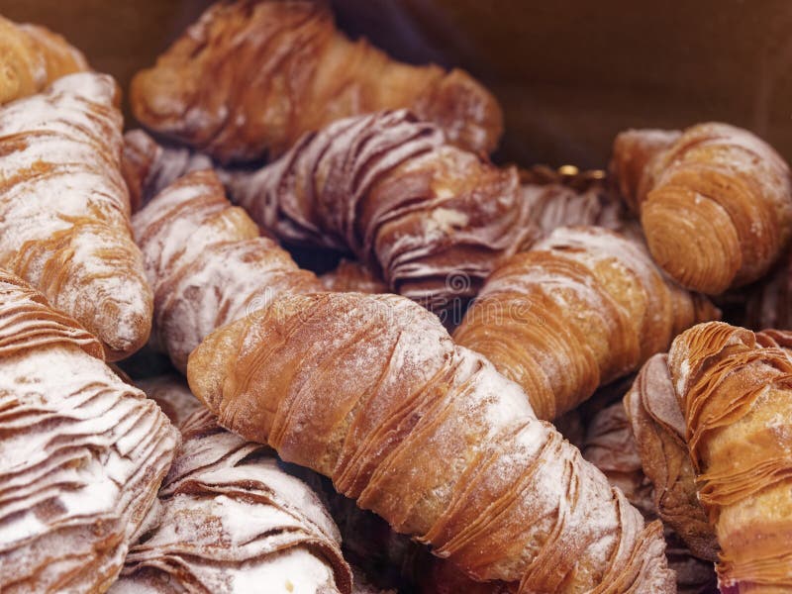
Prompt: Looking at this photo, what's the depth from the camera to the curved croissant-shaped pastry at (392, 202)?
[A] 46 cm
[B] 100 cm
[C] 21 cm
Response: A

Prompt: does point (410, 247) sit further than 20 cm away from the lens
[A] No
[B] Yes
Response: B

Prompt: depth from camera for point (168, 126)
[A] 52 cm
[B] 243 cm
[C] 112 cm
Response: A

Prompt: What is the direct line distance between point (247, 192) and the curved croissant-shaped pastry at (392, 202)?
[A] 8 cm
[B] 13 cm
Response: A

